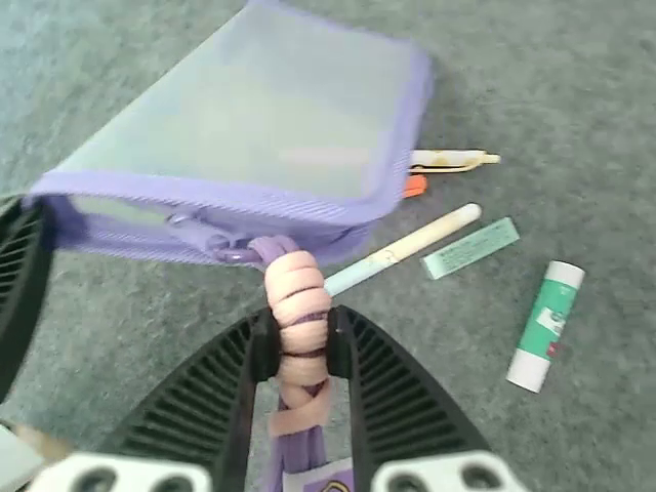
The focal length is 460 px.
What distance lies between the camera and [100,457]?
7.4cm

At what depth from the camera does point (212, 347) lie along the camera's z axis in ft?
0.362

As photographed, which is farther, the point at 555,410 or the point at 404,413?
the point at 555,410

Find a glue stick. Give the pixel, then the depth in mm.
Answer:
(543, 323), 290 mm

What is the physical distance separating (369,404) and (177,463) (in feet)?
0.126

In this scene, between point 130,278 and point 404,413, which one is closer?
point 404,413

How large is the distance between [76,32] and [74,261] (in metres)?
0.163

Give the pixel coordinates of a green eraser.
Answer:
[469, 248]

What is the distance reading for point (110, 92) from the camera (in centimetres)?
32.5

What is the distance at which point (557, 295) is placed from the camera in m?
0.293

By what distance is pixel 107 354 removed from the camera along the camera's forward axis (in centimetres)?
31.4

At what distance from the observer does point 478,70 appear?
316mm

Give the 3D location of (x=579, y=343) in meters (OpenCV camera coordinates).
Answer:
(0.164, 0.065, 0.299)

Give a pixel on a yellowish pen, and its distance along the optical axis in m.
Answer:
(451, 158), 0.308 m

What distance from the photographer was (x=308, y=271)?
0.452 feet

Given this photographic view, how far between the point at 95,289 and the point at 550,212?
30.8cm

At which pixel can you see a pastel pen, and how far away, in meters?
(410, 246), 0.307 meters

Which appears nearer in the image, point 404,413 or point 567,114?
point 404,413

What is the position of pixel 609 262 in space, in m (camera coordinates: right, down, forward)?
(0.185, 0.013, 0.302)

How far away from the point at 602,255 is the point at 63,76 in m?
0.385

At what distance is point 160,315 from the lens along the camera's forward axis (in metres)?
0.314
